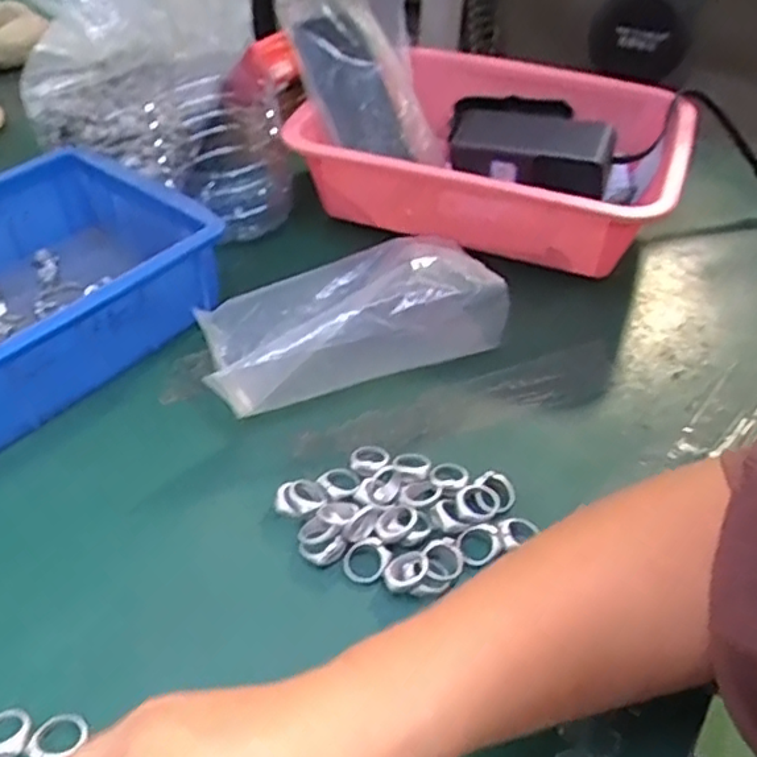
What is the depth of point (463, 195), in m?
0.561
